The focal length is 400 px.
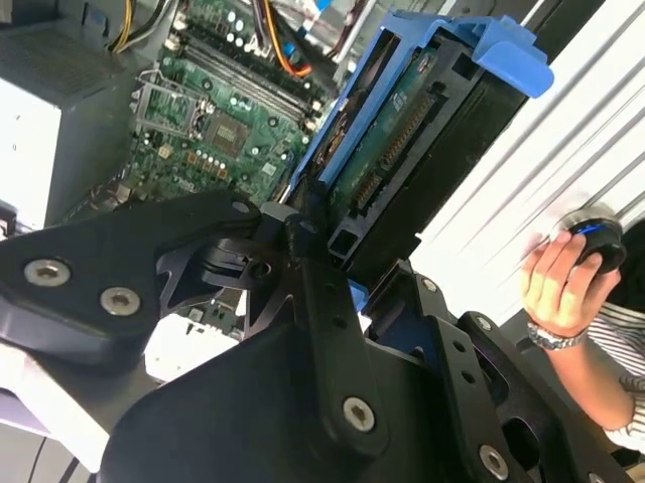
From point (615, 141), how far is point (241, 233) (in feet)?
1.49

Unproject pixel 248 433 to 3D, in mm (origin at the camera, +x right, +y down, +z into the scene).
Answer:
(-12, 31, 63)

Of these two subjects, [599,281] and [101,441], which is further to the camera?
[599,281]

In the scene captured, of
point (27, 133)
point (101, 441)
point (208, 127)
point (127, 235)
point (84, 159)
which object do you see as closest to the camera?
point (101, 441)

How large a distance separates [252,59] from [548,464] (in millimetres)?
378

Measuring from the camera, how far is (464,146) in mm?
114

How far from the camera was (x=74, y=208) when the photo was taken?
0.39 metres

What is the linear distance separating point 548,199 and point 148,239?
479mm

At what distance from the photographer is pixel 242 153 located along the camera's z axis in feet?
1.46

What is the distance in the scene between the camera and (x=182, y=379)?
6.7 cm

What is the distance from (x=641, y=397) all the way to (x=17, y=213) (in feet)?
2.99

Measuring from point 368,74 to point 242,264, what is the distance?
11.3cm

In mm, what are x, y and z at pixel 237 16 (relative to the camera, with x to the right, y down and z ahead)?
(-77, -204, 364)

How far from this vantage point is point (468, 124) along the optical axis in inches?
4.38

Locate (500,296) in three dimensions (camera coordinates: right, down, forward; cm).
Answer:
(24.8, 8.0, 55.1)

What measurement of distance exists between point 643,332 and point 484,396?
0.87m

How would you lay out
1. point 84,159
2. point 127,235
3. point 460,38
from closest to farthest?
point 127,235 < point 460,38 < point 84,159

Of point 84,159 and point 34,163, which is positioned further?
point 84,159

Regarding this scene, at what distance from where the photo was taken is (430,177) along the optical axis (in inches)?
4.73

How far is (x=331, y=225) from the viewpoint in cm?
13.8

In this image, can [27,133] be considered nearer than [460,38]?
No

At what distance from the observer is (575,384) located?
60.0 cm

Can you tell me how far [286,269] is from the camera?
0.350 ft
